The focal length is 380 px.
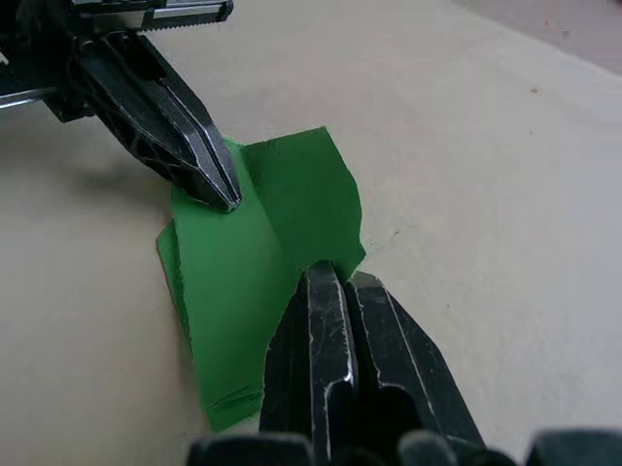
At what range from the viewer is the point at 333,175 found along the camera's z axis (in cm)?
13.0

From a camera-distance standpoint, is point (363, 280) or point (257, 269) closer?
point (363, 280)

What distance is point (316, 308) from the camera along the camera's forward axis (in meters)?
0.072

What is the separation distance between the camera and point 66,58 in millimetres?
130

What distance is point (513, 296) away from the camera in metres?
0.127

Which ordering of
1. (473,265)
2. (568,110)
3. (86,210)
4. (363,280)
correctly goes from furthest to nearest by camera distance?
(568,110)
(86,210)
(473,265)
(363,280)

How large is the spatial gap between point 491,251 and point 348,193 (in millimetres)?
60

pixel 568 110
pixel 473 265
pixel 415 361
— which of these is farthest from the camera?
pixel 568 110

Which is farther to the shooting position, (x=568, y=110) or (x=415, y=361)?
(x=568, y=110)

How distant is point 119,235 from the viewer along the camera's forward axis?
0.151m

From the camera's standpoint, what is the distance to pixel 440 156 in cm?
17.4

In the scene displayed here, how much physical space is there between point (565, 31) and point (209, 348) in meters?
0.312

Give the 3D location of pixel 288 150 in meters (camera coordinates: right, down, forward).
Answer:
(-0.009, -0.031, 0.147)

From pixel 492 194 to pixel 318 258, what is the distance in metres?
0.088

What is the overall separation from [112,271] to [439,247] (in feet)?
0.399

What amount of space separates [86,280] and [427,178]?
0.464ft

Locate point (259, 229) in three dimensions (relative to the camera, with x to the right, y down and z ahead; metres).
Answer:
(-0.019, 0.000, 0.140)

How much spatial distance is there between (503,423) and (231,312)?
84 millimetres

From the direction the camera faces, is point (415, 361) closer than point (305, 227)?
Yes

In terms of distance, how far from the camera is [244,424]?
100 mm

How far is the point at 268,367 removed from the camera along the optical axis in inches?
2.60

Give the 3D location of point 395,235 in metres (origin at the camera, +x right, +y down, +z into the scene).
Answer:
(0.031, 0.002, 0.144)

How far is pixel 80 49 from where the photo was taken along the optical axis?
0.126 metres
